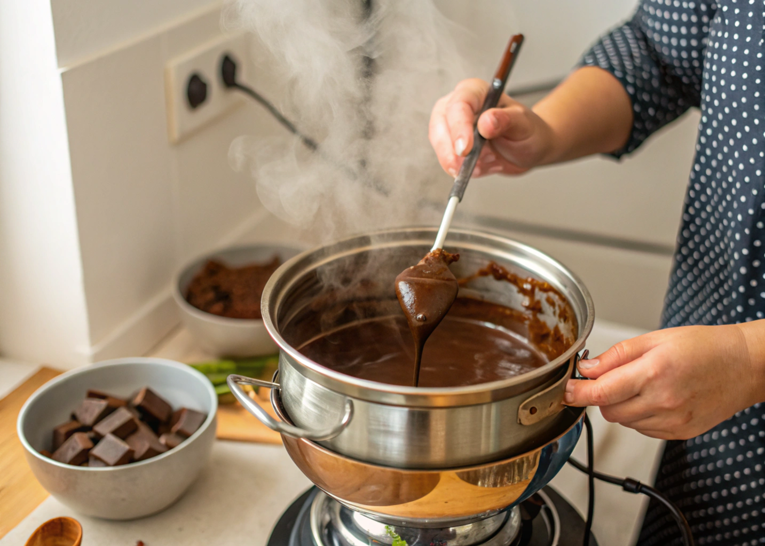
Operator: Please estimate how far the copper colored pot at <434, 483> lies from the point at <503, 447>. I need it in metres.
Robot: 0.052 m
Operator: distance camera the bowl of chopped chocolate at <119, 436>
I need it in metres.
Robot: 0.881 m
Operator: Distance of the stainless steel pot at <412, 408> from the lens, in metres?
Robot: 0.671 m
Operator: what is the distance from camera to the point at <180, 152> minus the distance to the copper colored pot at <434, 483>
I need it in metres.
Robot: 0.445 m
